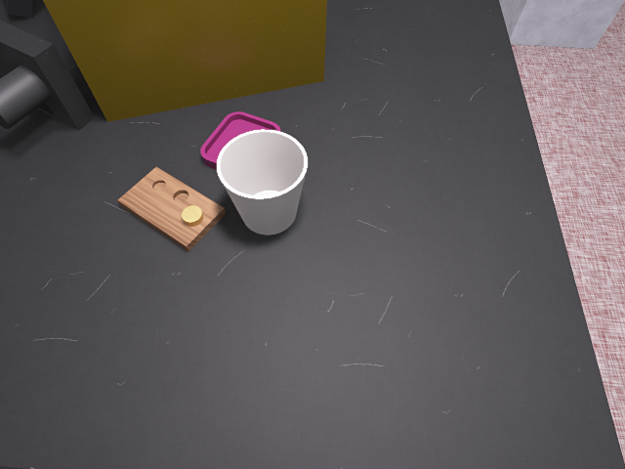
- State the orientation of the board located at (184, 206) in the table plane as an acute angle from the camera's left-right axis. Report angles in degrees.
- 35°
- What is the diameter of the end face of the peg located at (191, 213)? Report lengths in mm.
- 20 mm
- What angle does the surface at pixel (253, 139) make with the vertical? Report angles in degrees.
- 10°
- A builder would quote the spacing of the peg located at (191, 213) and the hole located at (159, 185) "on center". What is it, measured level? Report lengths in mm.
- 61 mm
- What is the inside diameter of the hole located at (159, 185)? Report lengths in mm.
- 14 mm
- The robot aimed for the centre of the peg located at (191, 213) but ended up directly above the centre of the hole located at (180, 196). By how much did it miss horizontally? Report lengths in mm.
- 34 mm
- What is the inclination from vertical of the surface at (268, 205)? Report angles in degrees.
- 9°
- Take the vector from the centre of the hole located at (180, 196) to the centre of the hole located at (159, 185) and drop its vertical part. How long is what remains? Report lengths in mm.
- 30 mm
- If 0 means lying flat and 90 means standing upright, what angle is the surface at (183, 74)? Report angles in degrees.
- 90°
